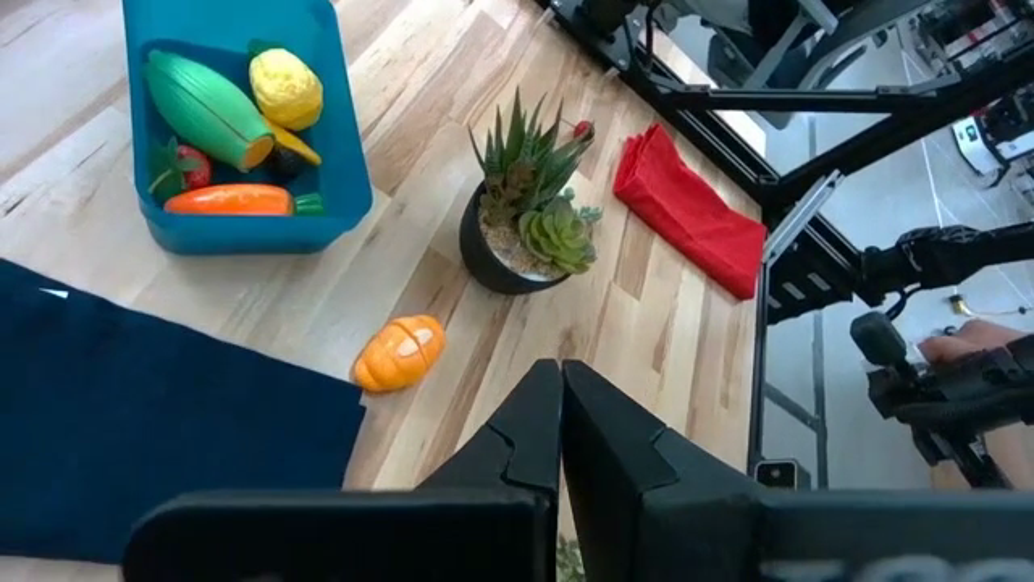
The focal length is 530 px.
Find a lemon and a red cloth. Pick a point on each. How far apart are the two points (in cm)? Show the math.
Lemon: at (285, 81), depth ≈ 35.5 cm
Red cloth: at (719, 240), depth ≈ 66.2 cm
Offset across the image ≈ 42.0 cm
Depth offset = 66.2 - 35.5 = 30.7 cm
Total distance = √(offset across the image² + depth offset²) = √(42.0² + 30.7²) = 52.0 cm
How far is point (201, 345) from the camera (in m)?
0.306
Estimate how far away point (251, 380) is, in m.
0.313
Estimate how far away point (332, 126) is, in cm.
37.5
